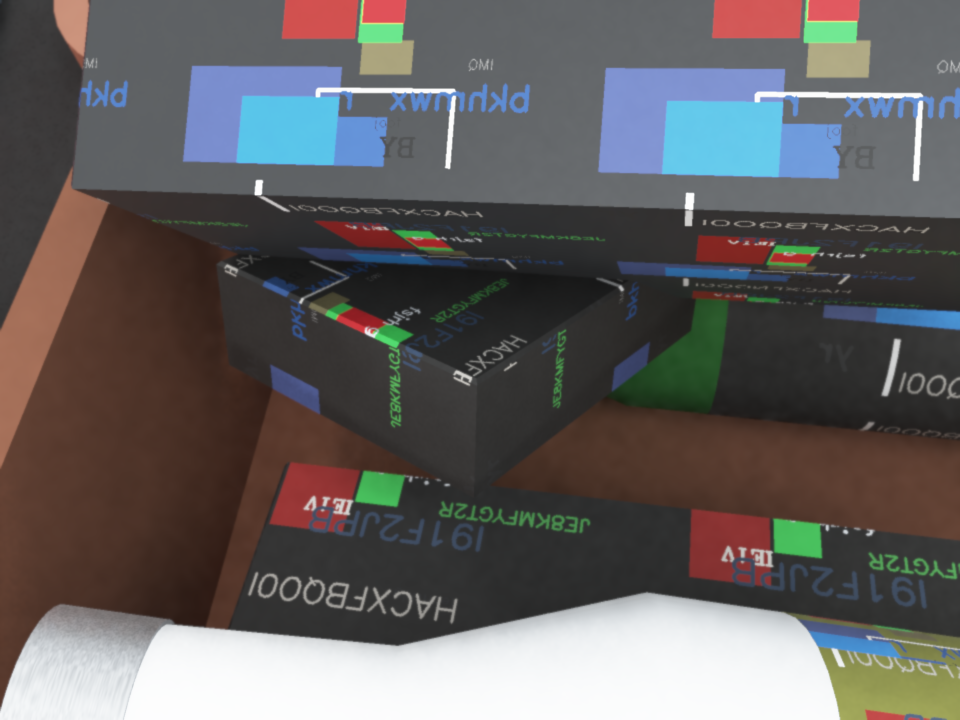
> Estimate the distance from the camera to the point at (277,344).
20.9 cm
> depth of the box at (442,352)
18.2 cm
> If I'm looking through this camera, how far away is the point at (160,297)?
23.4 cm
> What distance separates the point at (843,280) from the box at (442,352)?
7.7 cm
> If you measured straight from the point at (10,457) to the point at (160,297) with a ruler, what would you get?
6.3 cm
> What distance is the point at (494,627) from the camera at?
15.8 cm
